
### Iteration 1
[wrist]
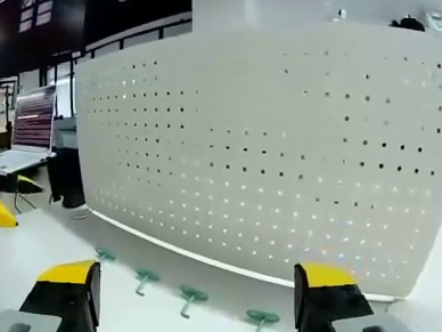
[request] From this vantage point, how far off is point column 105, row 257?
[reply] 38.1 centimeters
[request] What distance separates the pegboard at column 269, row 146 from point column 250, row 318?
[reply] 23.2 centimeters

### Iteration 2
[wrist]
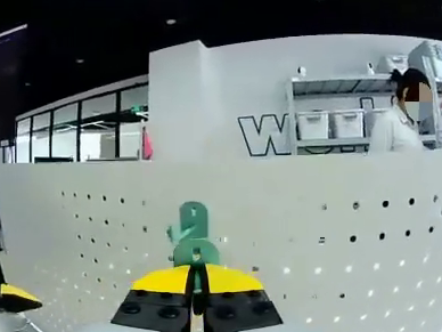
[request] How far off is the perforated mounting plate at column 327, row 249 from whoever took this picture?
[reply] 16.8 centimeters

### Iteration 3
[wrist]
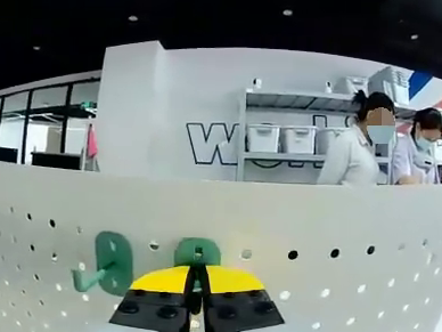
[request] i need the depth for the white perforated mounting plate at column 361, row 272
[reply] 12.0 centimeters
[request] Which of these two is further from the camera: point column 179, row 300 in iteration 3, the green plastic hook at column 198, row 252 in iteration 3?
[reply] the green plastic hook at column 198, row 252 in iteration 3

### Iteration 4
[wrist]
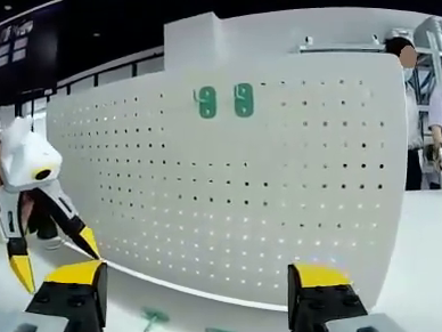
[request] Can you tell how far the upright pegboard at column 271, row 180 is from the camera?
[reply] 31.0 centimeters

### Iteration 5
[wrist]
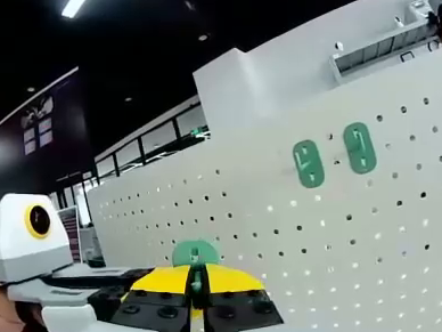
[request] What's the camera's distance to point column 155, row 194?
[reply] 33.3 centimeters
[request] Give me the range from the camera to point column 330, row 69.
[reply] 229.9 centimeters

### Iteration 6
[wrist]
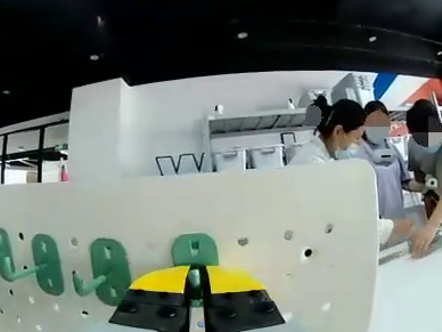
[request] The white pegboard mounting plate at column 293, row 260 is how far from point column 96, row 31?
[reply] 266.7 centimeters
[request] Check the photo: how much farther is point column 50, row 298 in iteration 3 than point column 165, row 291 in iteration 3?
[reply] 4.8 centimeters
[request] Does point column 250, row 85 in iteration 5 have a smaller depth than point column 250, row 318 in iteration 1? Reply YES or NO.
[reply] NO
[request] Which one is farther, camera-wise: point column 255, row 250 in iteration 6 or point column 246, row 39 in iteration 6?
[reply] point column 246, row 39 in iteration 6
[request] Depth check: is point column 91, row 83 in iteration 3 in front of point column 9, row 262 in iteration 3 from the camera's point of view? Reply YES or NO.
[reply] NO
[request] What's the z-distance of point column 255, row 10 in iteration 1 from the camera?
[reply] 248.4 centimeters
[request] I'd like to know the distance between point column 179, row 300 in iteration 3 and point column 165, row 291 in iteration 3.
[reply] 0.8 centimeters
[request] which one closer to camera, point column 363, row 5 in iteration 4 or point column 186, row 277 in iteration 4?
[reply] point column 186, row 277 in iteration 4
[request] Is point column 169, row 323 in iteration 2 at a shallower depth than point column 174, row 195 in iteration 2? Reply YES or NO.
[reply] YES
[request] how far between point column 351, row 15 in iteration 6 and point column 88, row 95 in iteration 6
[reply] 326.8 centimeters
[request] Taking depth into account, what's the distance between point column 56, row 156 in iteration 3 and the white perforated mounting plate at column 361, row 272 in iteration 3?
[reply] 347.7 centimeters
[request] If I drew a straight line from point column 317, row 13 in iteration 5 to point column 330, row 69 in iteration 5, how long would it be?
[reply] 77.1 centimeters
